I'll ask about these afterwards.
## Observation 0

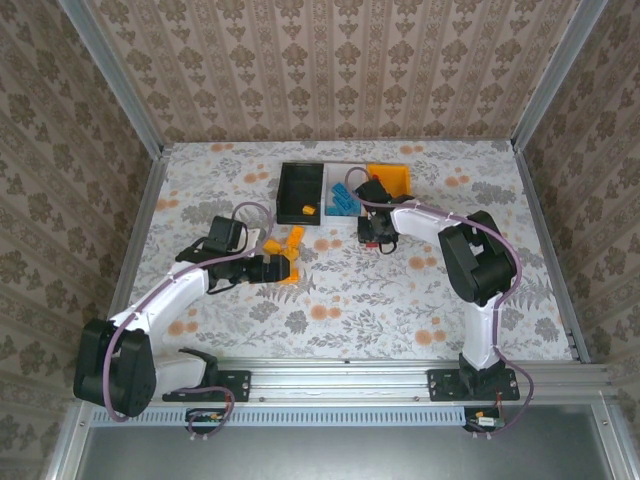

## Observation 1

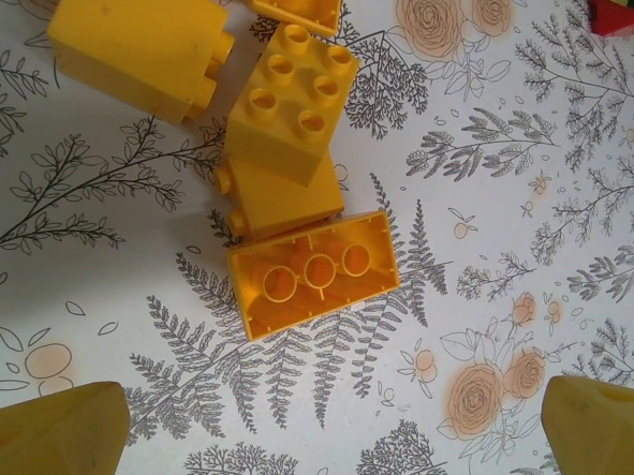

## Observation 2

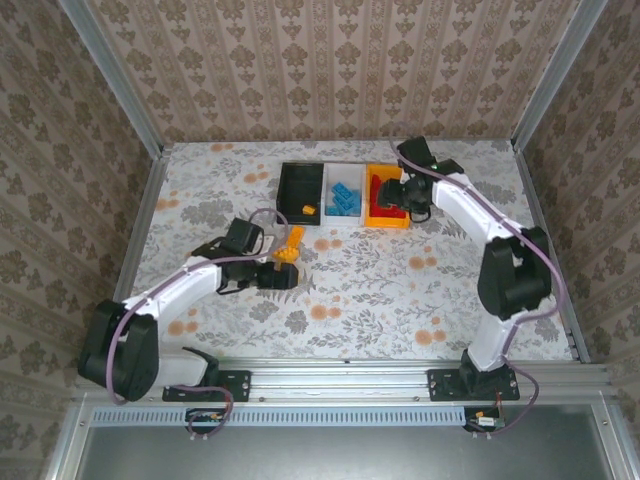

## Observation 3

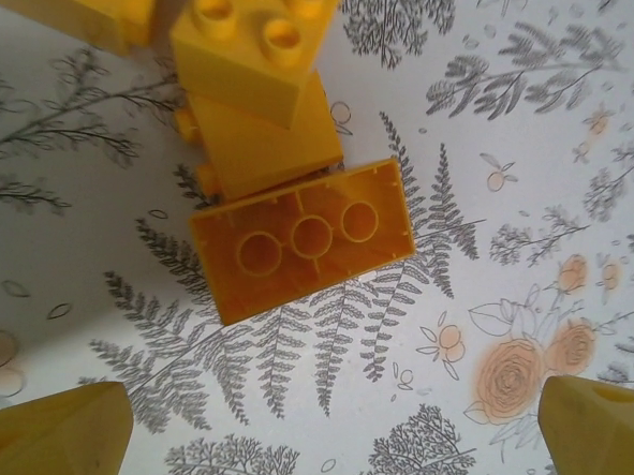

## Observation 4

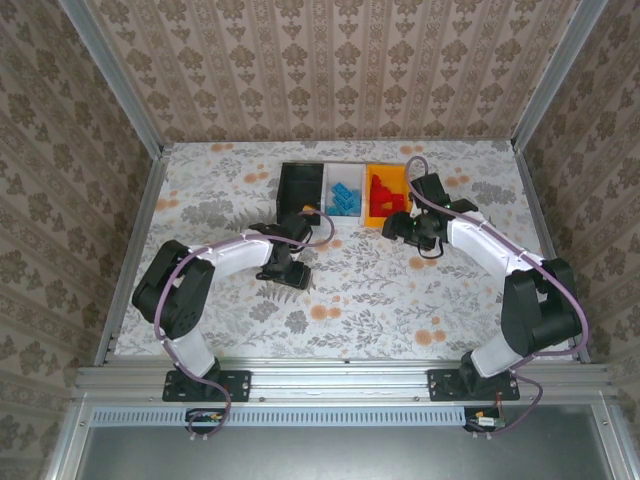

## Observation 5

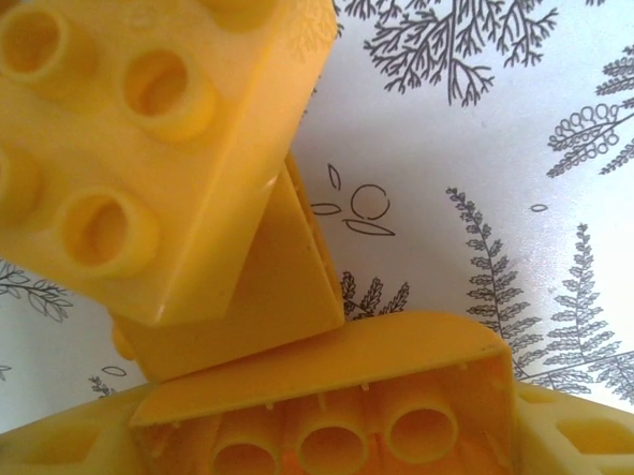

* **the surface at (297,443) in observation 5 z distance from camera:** 0.069 meters
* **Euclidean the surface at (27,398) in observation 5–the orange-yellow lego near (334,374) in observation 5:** 0.078 meters
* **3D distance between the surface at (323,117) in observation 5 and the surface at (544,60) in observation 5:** 0.041 meters
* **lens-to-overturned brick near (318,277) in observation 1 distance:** 0.155 meters
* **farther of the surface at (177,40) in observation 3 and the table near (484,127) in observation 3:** The table near (484,127) in observation 3
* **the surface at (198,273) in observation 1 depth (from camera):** 0.156 meters
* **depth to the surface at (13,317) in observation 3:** 0.117 meters
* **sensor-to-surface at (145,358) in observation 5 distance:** 0.073 meters
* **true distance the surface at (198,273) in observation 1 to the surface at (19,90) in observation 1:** 0.080 meters
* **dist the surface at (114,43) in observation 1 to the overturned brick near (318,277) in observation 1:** 0.096 meters
